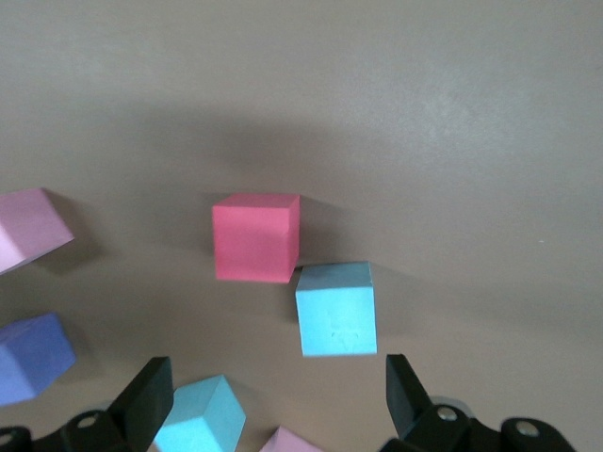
Where along the depth axis is pixel x=199, y=422, counting from the camera? Round it. 13 inches
Where along the depth axis is pixel x=250, y=252, counting from the camera? Round it. 11 inches
Where along the depth axis is pixel x=107, y=117, counting from the camera? Round it. 13 inches
Where along the depth axis is pixel x=444, y=328, counting from the camera? Round it. 14 inches
